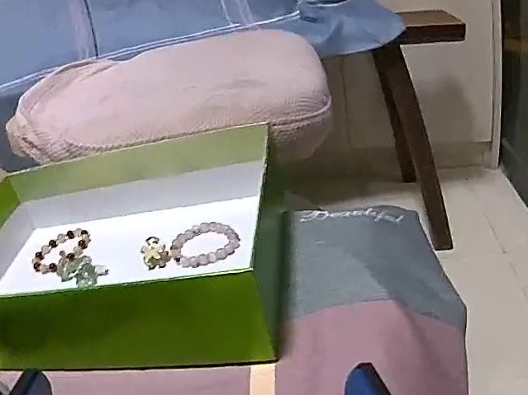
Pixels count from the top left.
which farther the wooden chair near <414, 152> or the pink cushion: wooden chair
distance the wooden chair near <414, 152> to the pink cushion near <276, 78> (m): 0.517
